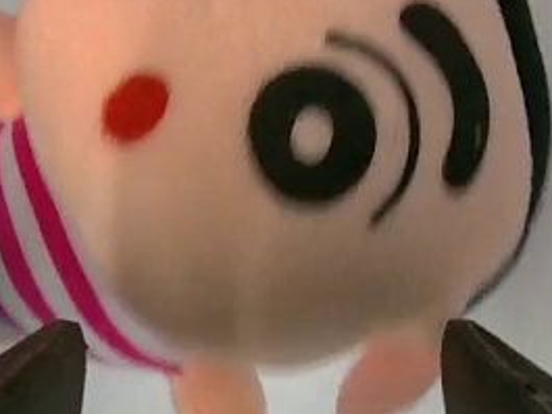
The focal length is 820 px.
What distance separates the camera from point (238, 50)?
0.450ft

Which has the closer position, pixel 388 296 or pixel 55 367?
pixel 55 367

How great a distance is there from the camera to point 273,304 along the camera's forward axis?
5.82 inches

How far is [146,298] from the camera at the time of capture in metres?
0.153

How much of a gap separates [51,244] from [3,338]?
0.038 metres

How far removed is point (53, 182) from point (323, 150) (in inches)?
2.30

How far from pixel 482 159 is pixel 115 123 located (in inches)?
2.54

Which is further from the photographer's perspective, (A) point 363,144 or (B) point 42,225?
(B) point 42,225

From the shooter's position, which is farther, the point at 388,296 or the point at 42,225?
the point at 42,225

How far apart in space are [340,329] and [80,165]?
0.057m

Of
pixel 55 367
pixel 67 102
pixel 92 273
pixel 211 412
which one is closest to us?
pixel 55 367

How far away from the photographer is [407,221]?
142mm

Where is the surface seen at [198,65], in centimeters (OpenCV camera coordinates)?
(-1.3, -2.4, 13.9)

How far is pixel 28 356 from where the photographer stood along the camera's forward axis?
0.393 feet

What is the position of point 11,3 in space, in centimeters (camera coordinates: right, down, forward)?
(-16.3, -12.6, 50.7)

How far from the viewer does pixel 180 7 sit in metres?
0.140

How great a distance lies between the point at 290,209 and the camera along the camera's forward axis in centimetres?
13.9

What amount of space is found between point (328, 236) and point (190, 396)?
79 millimetres

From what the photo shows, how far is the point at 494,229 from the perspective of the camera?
150 mm

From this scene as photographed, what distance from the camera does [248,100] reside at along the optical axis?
0.449ft

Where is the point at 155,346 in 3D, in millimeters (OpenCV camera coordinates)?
(-26, 30, 177)

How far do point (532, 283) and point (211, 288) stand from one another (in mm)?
187

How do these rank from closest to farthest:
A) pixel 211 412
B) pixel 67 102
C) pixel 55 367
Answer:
pixel 55 367 < pixel 67 102 < pixel 211 412
